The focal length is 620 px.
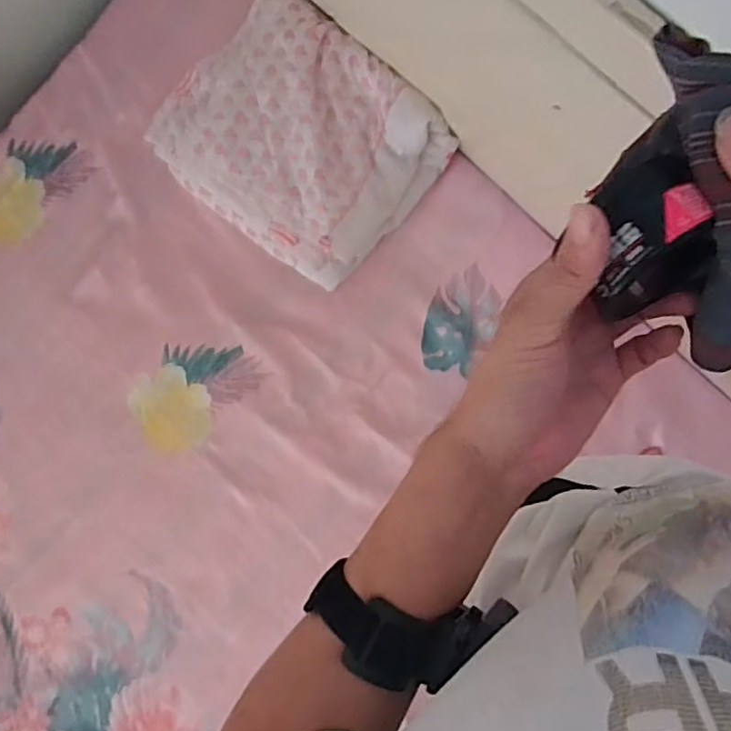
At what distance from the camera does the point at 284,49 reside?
1221mm

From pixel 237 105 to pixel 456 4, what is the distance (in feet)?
1.65

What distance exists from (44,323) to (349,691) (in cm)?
131.6

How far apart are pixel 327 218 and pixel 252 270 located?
216mm

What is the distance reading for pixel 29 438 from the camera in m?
1.40

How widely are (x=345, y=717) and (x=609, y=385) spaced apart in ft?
0.67

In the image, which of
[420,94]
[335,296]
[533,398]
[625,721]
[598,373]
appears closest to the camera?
[625,721]

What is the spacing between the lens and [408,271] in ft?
4.36

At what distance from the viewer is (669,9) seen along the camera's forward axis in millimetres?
664

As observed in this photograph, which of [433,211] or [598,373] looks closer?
[598,373]

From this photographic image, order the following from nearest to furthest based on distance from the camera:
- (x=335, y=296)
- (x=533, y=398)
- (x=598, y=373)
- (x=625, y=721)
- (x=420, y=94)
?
(x=625, y=721), (x=533, y=398), (x=598, y=373), (x=420, y=94), (x=335, y=296)

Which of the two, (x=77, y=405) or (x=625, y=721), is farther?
(x=77, y=405)

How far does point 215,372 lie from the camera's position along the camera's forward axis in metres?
1.35

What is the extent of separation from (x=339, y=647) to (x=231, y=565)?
111.7 cm

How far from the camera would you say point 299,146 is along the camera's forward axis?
1.22m

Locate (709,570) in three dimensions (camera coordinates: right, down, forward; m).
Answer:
(0.154, 0.092, 0.274)

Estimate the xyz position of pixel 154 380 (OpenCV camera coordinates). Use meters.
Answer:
(-0.451, 0.032, 1.369)

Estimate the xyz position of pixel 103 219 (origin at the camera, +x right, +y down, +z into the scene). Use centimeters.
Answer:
(-57.7, -32.3, 140.8)

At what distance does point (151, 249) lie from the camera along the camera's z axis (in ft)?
4.52

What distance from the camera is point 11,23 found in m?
1.31

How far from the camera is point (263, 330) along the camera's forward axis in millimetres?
1315

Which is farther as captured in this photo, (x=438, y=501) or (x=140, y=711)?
(x=140, y=711)

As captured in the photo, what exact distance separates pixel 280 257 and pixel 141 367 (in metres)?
0.39
